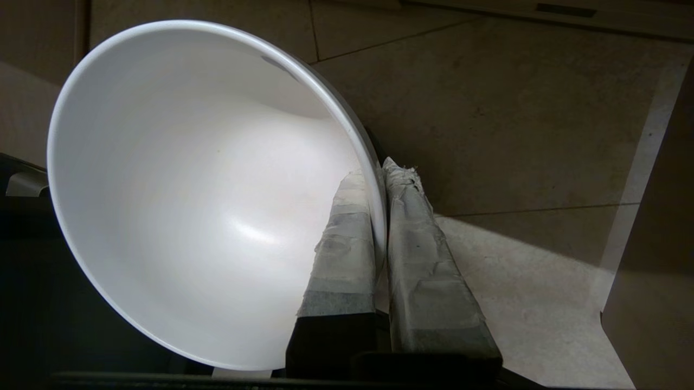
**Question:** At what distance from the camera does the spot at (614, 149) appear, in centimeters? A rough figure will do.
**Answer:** Estimated at 54 centimetres.

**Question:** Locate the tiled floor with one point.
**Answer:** (515, 109)

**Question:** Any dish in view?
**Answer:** Yes.

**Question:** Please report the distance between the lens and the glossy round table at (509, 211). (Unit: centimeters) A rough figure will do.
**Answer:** I can't see the glossy round table here.

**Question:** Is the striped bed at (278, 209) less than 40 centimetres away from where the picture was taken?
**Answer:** I can't spot any striped bed.

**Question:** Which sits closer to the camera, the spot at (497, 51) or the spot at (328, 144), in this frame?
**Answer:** The spot at (328, 144), I think.

